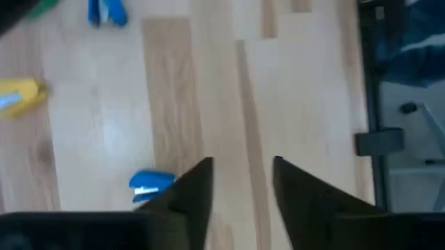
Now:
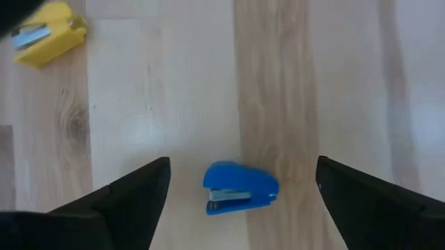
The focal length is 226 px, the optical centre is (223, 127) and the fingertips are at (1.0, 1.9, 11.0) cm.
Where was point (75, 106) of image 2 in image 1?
[42, 141]
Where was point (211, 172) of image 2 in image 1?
[134, 177]
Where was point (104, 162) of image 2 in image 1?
[67, 176]
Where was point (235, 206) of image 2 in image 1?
[149, 196]
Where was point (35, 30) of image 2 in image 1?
[10, 96]
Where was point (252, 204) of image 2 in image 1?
[159, 194]
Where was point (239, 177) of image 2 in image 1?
[150, 179]
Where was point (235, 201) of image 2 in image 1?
[149, 193]
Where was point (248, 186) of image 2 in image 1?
[156, 183]
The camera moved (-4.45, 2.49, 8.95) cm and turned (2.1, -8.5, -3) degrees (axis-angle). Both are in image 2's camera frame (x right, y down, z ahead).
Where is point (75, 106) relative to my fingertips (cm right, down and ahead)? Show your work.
Same point in image 1: (42, 141)
Lens distortion: small
Without the rotation = (42, 141) rotated by (-2.1, 8.5, 3) degrees = (91, 140)
Parallax in y = 140 - 106 = 34 px
Pixels from centre = 140 - 127 = 13 px
Depth = (focal length × move down - pixels from centre × move ahead) / parallax = (226 × 2.49 - 13 × 8.95) / 34 = (562.74 - 116.35) / 34 = 446.39 / 34 = 13.1 cm
Right of the camera = (x - centre x) × depth / focal length = (75 - 223) × 13.1 / 226 = -8.6 cm
Down from the camera = (y - centre y) × depth / focal length = (106 - 127) × 13.1 / 226 = -1.2 cm
From the fingertips = (right, down, depth) - fingertips = (-8.6, -1.2, 13.1) - (1.0, 1.9, 11.0) = (-9.6, -3.1, 2.1) cm
If I closed now, would that point be between the fingertips? no
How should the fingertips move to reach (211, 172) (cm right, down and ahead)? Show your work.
Same point in image 1: (134, 177)
Lens distortion: small
Without the rotation = (134, 177) rotated by (-2.1, 8.5, 3) degrees = (168, 180)
Parallax in x = 168 - 211 = -43 px
Pixels from centre = 168 - 223 = -55 px
Depth = (focal length × move right - pixels from centre × move ahead) / parallax = (226 × (-4.45) - (-55) × 8.95) / (-43) = (-1005.7 - (-492.25)) / (-43) = -513.45 / (-43) = 11.9 cm
Right of the camera = (x - centre x) × depth / focal length = (211 - 223) × 11.9 / 226 = -0.6 cm
Down from the camera = (y - centre y) × depth / focal length = (172 - 127) × 11.9 / 226 = 2.4 cm
From the fingertips = (right, down, depth) - fingertips = (-0.6, 2.4, 11.9) - (1.0, 1.9, 11.0) = (-1.6, 0.5, 0.9) cm
If I closed now, would that point be between the fingertips? maybe
